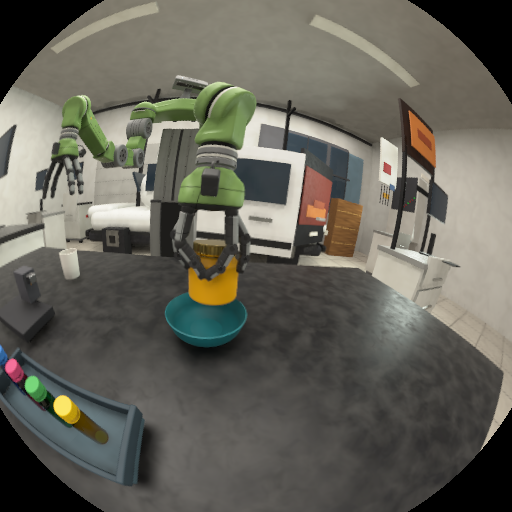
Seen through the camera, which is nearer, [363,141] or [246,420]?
[246,420]

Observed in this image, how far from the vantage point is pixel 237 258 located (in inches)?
128.96

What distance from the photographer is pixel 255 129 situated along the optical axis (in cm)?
397.2

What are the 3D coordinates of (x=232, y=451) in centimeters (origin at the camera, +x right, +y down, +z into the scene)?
(-2.6, 21.8, 11.2)

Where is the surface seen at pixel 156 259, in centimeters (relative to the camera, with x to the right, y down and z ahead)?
(-39.2, 1.4, 63.3)

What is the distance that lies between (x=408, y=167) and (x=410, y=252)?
13.284 ft

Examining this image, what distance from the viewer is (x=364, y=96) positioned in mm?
2332

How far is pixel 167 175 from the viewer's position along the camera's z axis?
845 mm

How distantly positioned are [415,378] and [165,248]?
1.181 meters

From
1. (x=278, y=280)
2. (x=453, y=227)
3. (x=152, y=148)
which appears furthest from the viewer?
(x=152, y=148)

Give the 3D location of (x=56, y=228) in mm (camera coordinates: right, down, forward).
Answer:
(-3548, -489, 1719)

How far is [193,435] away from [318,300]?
0.456 m

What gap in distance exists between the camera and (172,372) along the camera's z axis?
21.0cm

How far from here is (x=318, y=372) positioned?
0.244 m

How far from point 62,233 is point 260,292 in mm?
3900

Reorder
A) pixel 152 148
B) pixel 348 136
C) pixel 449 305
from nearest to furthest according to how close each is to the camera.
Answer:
pixel 449 305, pixel 152 148, pixel 348 136

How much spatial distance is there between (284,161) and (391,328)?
6.589 feet

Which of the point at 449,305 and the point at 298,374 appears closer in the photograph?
the point at 298,374

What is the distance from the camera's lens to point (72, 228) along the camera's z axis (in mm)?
2599

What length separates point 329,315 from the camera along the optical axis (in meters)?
0.419

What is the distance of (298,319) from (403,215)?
4.796 meters

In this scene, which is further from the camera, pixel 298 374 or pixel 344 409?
pixel 298 374

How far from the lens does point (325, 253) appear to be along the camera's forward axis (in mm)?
4567
